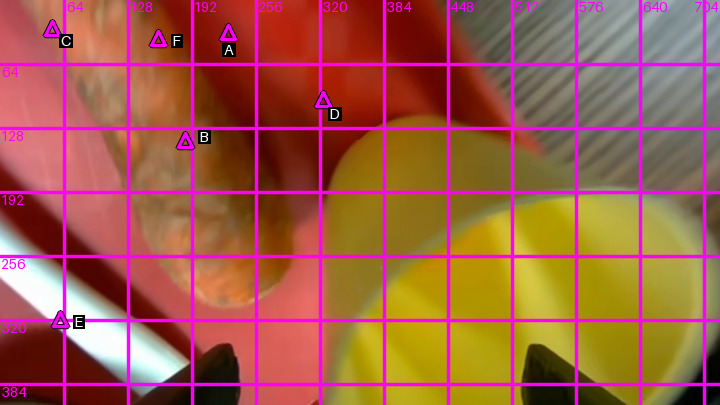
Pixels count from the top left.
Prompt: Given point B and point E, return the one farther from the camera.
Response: point E

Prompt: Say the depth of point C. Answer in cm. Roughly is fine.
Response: 9cm

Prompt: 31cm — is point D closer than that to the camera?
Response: yes

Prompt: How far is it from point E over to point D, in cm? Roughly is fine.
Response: 11cm

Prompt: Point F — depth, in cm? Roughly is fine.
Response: 10cm

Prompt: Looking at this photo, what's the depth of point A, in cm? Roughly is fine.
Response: 12cm

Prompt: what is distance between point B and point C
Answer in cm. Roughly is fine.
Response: 3cm

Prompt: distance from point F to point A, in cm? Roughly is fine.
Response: 2cm

